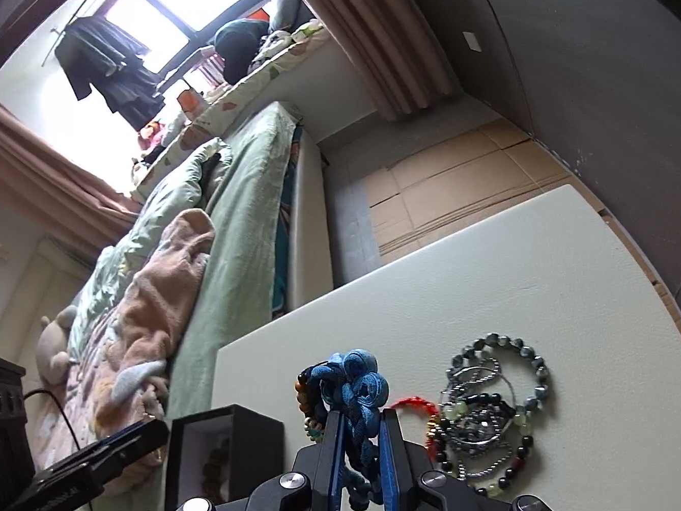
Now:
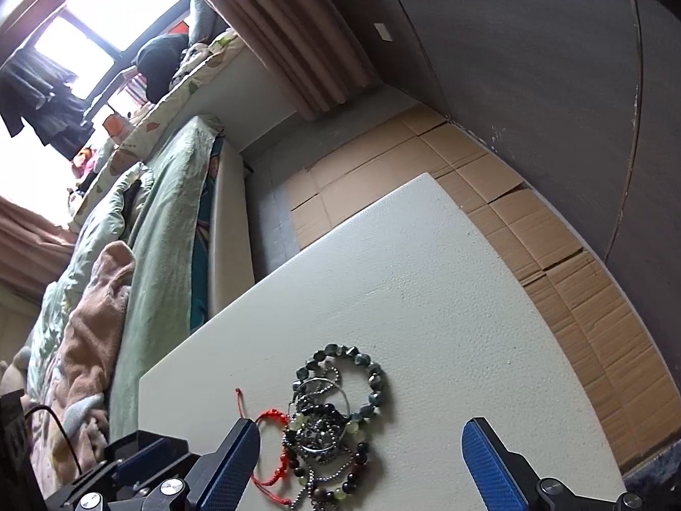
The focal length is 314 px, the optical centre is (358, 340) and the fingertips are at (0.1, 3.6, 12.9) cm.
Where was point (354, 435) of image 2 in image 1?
[521, 428]
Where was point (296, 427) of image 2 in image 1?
[451, 417]
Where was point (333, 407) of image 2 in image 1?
[500, 398]
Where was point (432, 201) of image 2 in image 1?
[576, 212]
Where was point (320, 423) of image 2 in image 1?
[483, 413]
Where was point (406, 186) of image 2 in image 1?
[547, 195]
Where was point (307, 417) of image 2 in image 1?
[468, 406]
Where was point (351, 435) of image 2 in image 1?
[518, 427]
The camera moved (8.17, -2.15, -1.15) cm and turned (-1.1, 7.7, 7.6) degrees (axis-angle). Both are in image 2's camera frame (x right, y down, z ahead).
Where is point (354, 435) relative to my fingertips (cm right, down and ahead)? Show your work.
In image 1: (521, 428)
Lens distortion: too large to triangulate
Estimated depth ≈ 19.7 cm
Right of the camera ≈ -0.3 cm
Down from the camera ≈ 6.2 cm
Offset = (right, down, depth) - fingertips = (-0.3, 6.2, 19.7) - (0.1, 3.6, 12.9) = (-0.4, 2.6, 6.8) cm
Between the fingers? no
